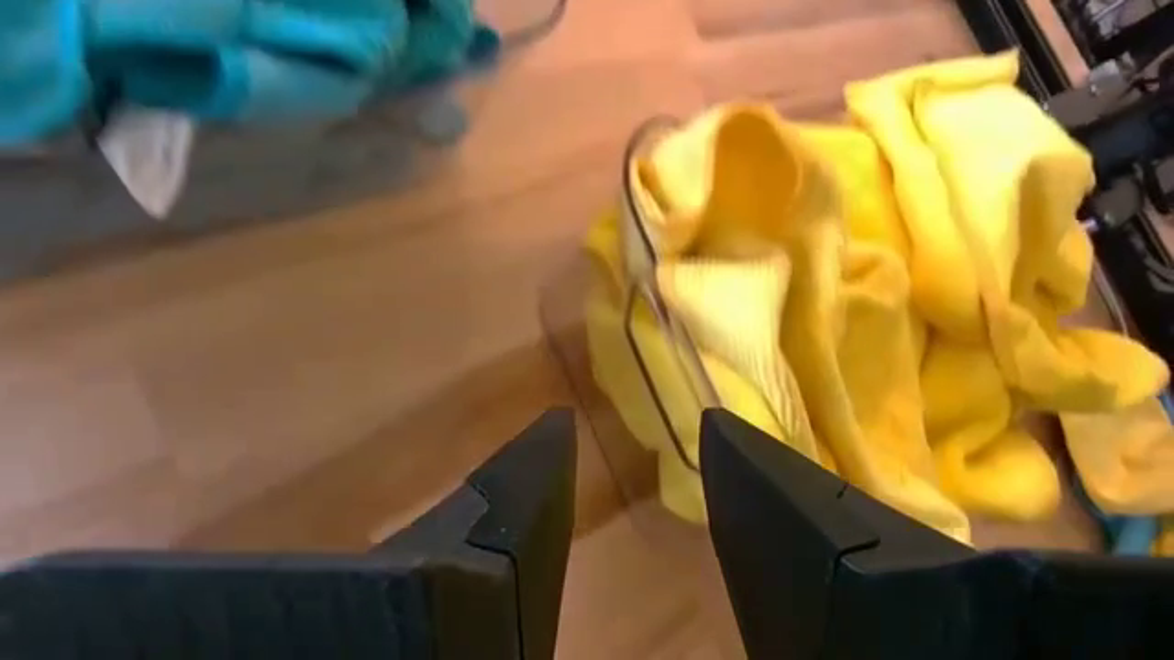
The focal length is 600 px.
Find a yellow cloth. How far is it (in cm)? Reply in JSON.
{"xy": [874, 239], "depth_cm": 23.5}
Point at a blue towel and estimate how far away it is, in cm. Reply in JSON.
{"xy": [230, 61], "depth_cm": 14.2}
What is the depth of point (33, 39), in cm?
12.8
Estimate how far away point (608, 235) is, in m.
0.225
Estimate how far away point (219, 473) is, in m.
0.208
